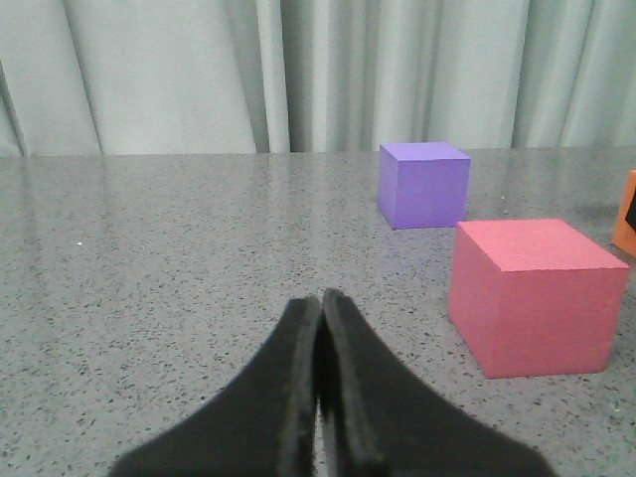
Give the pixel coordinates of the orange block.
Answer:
[623,211]

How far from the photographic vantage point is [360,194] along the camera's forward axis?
1.620ft

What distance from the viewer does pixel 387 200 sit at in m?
0.43

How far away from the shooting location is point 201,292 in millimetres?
313

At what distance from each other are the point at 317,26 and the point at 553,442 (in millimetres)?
533

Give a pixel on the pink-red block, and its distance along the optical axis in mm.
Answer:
(532, 299), 223 mm

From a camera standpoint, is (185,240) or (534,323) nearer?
(534,323)

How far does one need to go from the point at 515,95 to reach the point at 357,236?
15.35 inches

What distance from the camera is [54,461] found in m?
0.19

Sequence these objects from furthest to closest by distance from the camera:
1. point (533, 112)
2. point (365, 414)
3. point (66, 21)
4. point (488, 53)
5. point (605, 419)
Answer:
1. point (533, 112)
2. point (488, 53)
3. point (66, 21)
4. point (605, 419)
5. point (365, 414)

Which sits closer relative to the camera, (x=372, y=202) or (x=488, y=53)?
(x=372, y=202)

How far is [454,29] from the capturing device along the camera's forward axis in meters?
0.64

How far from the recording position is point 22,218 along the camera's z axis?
0.43 metres

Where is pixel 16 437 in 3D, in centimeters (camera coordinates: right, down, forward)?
(-12.6, 9.2, 20.3)

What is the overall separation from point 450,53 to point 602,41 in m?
0.20

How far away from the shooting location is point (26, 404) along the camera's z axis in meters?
0.22

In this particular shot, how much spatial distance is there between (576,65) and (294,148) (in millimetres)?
391

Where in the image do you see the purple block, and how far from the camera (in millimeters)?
[422,183], 396 millimeters

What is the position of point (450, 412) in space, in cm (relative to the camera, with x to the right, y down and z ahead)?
(1.9, 2.8, 7.0)

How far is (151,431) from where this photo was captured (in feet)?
0.68
